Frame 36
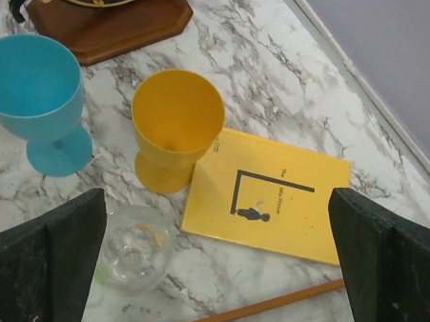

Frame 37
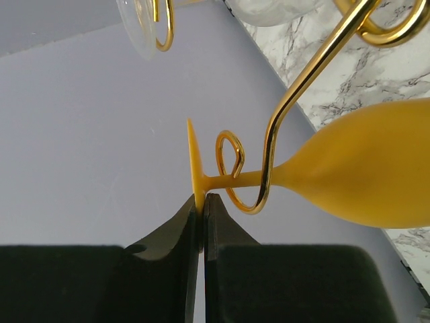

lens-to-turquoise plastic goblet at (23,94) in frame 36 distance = 37.2 centimetres.
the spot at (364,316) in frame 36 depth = 11.3 centimetres.
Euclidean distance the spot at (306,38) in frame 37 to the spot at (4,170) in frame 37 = 50.6 centimetres.
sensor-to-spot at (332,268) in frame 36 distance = 48.4 centimetres.
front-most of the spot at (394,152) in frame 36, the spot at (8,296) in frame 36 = The spot at (8,296) in frame 36.
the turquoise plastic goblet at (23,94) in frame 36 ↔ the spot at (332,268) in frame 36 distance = 41.1 centimetres.
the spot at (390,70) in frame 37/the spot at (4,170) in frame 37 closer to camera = The spot at (390,70) in frame 37.
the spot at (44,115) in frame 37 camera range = 43.7 centimetres.
